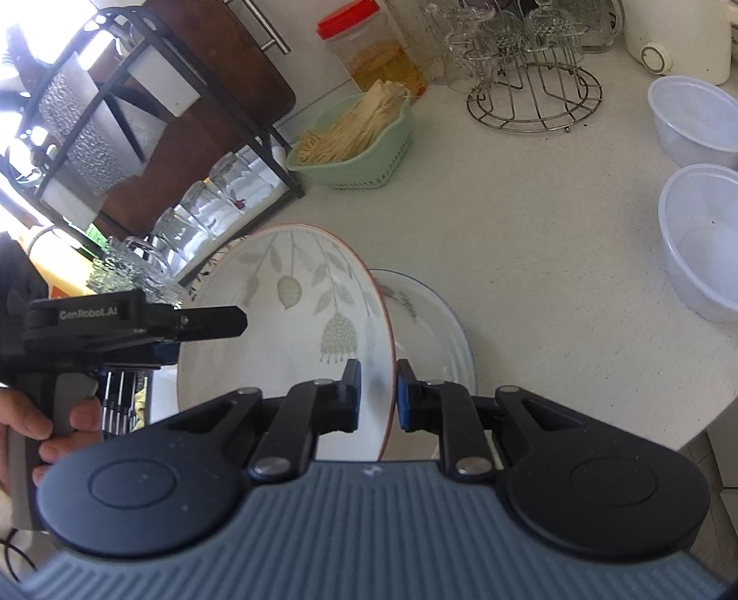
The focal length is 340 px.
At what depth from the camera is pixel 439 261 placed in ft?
0.91

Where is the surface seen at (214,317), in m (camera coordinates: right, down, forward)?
(-0.085, 0.011, 0.176)

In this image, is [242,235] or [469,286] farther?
[242,235]

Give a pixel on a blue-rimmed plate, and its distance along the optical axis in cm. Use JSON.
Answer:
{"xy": [434, 332], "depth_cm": 21.7}

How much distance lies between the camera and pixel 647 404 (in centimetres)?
15.0

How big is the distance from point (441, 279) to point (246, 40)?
399mm

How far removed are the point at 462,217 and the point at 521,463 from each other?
0.852 feet

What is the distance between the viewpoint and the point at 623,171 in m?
0.22

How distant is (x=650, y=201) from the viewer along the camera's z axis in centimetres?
19.9

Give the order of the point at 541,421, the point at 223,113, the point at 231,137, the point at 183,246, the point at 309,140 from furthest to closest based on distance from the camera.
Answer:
the point at 183,246 → the point at 231,137 → the point at 309,140 → the point at 223,113 → the point at 541,421

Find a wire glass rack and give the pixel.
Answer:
[536, 87]

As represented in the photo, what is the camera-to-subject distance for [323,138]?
0.36 meters

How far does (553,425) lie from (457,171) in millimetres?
295

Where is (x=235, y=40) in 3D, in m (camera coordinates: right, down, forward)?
(-0.180, -0.340, 0.331)

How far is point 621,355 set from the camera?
0.17 metres

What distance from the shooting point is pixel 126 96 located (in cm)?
27.1

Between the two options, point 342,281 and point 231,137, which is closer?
point 342,281

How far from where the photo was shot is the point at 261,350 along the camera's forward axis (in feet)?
0.67

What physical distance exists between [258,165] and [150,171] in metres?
0.18
